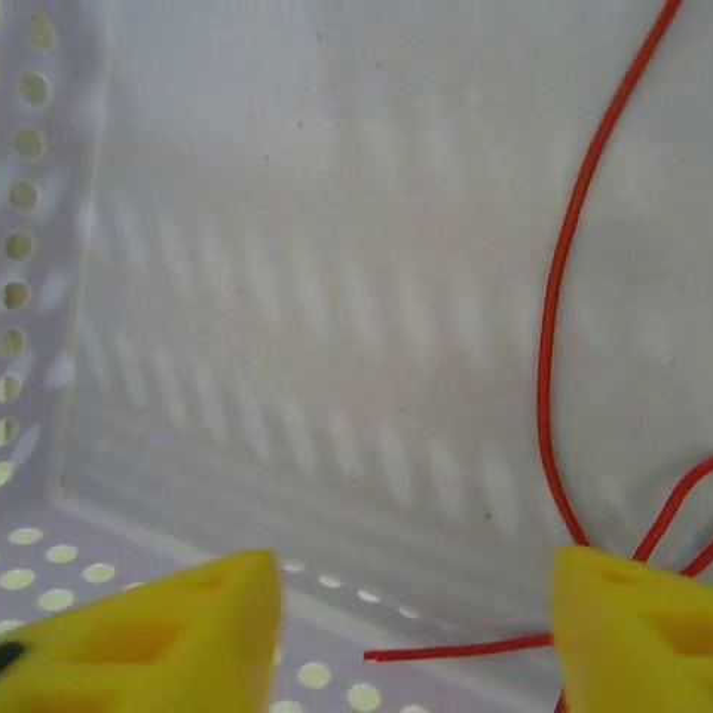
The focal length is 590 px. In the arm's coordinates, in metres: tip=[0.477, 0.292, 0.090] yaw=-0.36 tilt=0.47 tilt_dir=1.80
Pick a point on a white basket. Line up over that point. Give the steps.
White basket: at (308, 193)
Going straight down, the gripper lands at: (480, 469)
Error right in the picture: about -0.047 m
Error up in the picture: about 0.075 m
Picture right, in the arm's axes = (cos(yaw), sin(yaw)) = (cos(-0.36), sin(-0.36)) = (0.936, -0.352)
Picture up, in the arm's axes = (-sin(yaw), cos(yaw)) = (0.352, 0.936)
Move = error right * picture right + error up * picture up = -0.047 * (0.936, -0.352) + 0.075 * (0.352, 0.936) = (-0.018, 0.087) m
Target = tip + move = (0.477, 0.292) + (-0.018, 0.087) = (0.459, 0.379) m
Length of the move = sqrt((-0.018)^2 + 0.087^2) = 0.089 m
Lined up already (within 0.02 m)? 0.089 >= 0.02, so no
